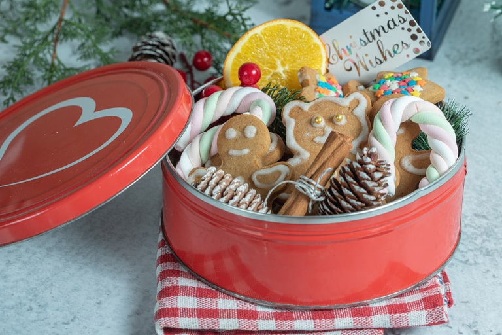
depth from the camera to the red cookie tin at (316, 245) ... 55.1 cm.
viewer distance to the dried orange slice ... 70.4 cm.
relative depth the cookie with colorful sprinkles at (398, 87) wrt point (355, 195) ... 11.3 cm.
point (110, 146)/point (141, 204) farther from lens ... Point (141, 204).
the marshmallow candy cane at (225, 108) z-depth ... 63.6 cm.
